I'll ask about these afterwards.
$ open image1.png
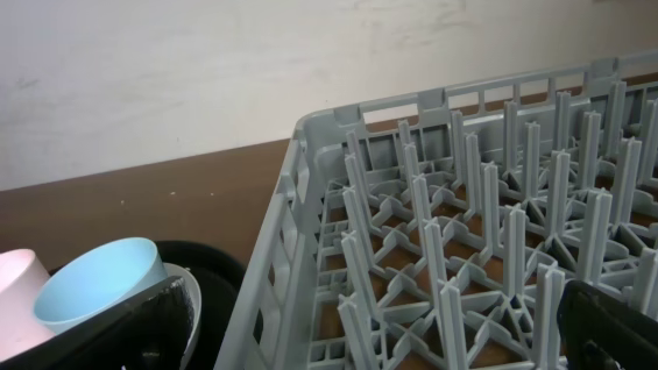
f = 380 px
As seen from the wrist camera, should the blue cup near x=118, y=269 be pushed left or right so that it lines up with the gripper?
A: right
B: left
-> A: right
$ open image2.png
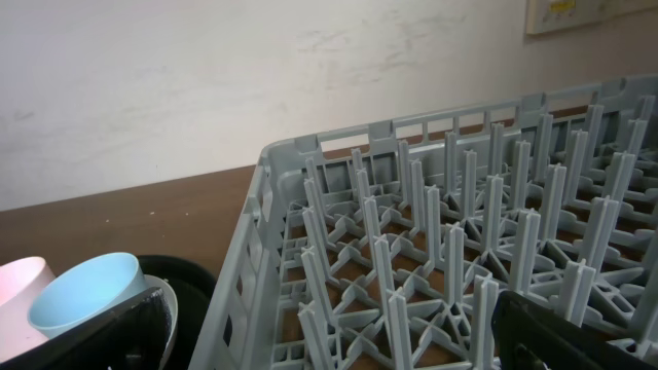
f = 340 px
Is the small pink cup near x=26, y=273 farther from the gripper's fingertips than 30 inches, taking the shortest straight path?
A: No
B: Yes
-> A: No
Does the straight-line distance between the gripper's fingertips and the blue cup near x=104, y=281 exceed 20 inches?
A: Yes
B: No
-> B: No
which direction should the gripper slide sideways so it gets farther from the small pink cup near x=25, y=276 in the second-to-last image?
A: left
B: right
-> B: right
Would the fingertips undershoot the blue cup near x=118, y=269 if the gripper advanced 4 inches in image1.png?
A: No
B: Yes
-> B: Yes
